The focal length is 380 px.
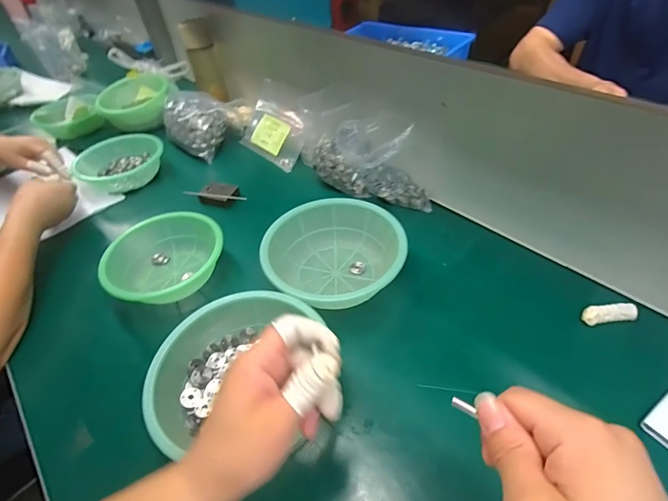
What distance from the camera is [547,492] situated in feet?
0.566

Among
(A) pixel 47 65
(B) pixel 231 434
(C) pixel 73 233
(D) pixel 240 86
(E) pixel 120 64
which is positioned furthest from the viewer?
(A) pixel 47 65

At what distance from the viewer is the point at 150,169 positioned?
75.1cm

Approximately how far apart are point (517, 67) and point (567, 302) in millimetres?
697

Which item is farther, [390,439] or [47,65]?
[47,65]

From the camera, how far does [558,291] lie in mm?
484

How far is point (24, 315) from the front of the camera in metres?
0.512

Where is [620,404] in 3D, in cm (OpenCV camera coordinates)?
(28.7, 15.4, 37.7)

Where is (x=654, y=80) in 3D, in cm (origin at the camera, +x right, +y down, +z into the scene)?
(74.5, -39.5, 87.6)

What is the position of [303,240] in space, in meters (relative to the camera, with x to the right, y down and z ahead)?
(-0.047, -0.015, 0.573)

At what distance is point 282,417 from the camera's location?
0.811 ft

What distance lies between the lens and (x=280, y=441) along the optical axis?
246mm

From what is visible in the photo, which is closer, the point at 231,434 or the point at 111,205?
the point at 231,434

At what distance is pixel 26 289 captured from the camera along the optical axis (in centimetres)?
52.8

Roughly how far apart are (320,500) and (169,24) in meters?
1.229

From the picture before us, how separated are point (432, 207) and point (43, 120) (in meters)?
0.912

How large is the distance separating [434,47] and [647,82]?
527mm

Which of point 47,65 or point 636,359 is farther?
point 47,65

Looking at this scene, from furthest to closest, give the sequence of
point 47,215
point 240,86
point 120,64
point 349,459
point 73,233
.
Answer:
point 120,64 > point 240,86 > point 73,233 > point 47,215 > point 349,459

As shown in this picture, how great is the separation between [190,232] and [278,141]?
0.866ft

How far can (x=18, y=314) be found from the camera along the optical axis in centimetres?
50.3

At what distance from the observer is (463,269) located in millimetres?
528

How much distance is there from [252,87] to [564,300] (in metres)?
0.837
